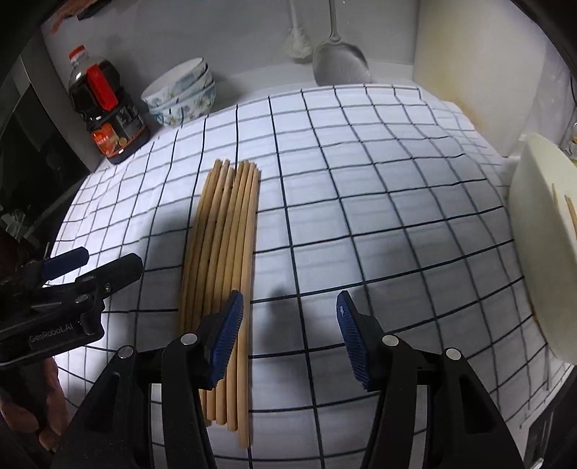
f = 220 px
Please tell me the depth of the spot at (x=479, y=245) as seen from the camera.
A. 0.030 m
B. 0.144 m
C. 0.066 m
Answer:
B
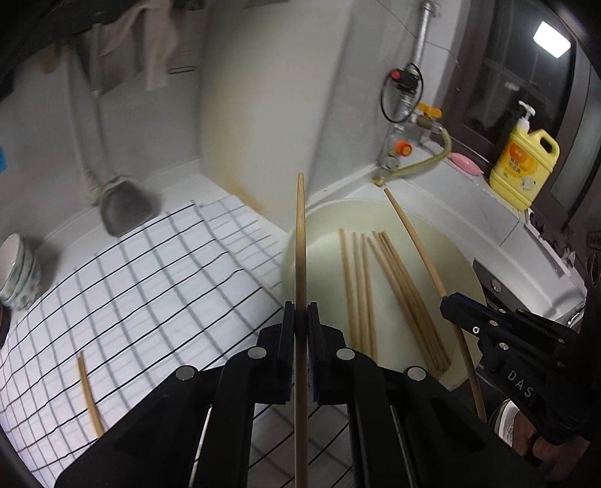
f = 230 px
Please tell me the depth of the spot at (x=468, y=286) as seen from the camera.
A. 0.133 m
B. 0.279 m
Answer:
B
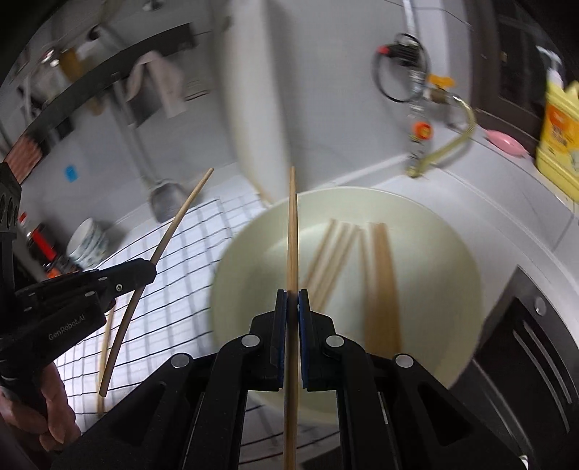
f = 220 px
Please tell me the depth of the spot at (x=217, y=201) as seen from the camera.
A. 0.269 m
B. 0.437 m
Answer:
B
